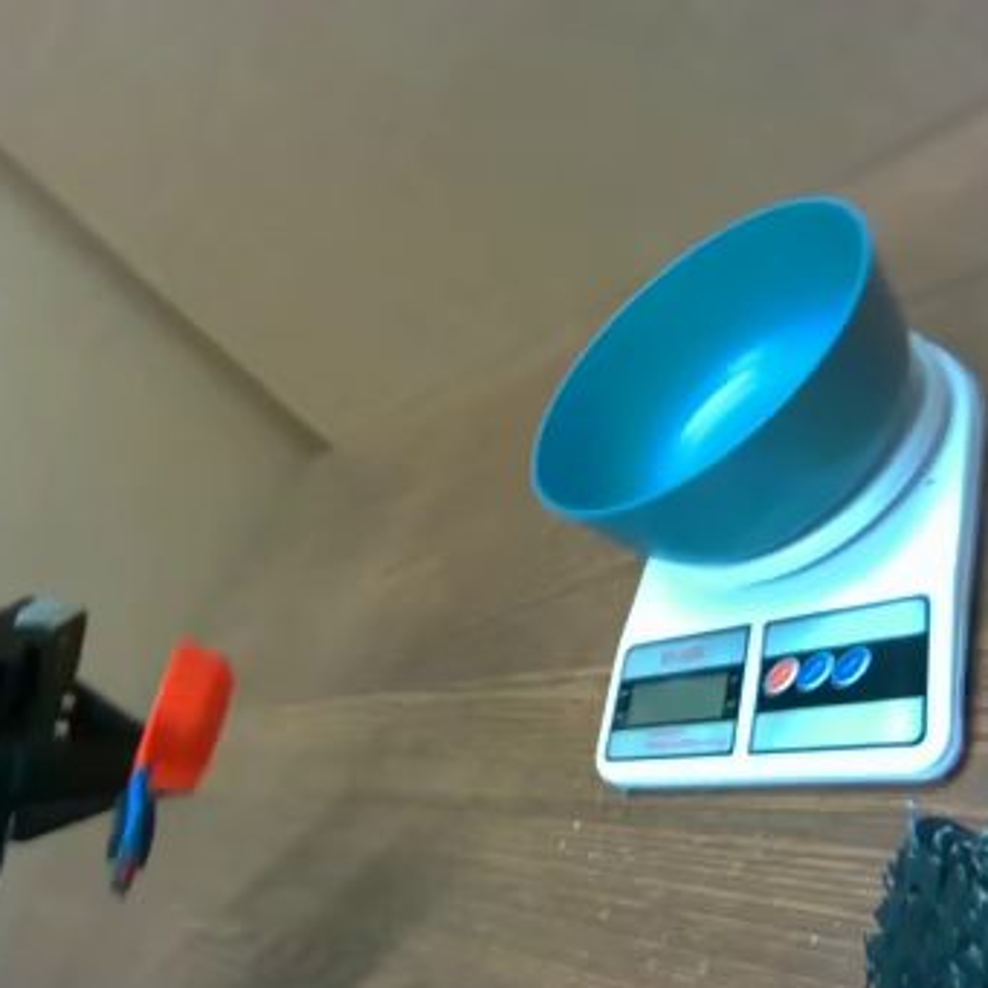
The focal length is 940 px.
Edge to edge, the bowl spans 13.5cm.
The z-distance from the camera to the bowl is 44.8cm.
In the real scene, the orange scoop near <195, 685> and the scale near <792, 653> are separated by 24.3cm, point to point.
